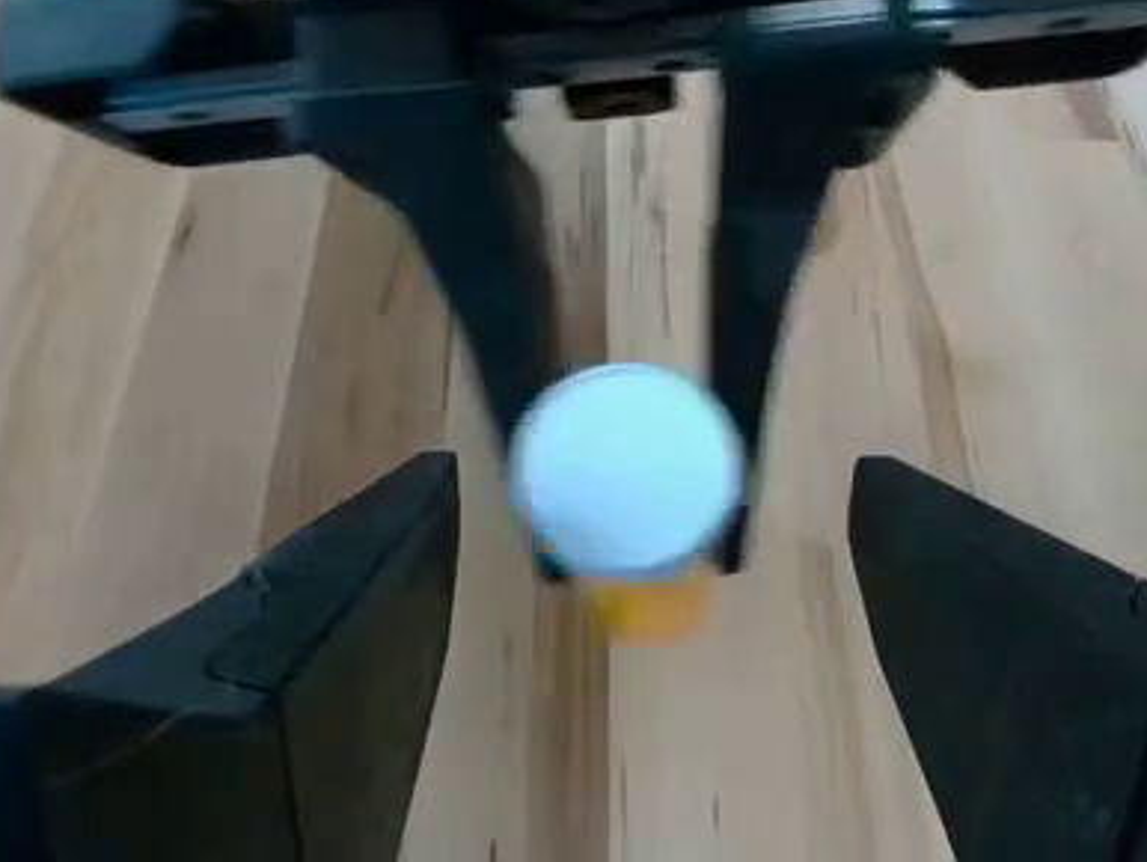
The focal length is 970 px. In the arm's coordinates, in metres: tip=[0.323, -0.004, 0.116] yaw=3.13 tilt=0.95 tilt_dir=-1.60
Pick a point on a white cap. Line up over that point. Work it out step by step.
White cap: at (628, 456)
Spot straight below the gripper: (674, 502)
Gap right in the image ≈ -0.006 m
Gap up in the image ≈ 0.003 m
Image right, in the arm's axes = (cos(yaw), sin(yaw)) = (cos(3.13), sin(3.13)) = (-1.000, 0.012)
Image up, in the arm's axes = (-sin(yaw), cos(yaw)) = (-0.012, -1.000)
Move = gap right × image right + gap up × image up = -0.006 × (-1.000, 0.012) + 0.003 × (-0.012, -1.000) = (0.006, -0.003) m
Goal = tip + move = (0.323, -0.004) + (0.006, -0.003) = (0.329, -0.007) m
Length of the move = √(0.006² + (-0.003)²) = 0.007 m
Already lined up (within 0.02 m)? 0.007 < 0.02, so yes
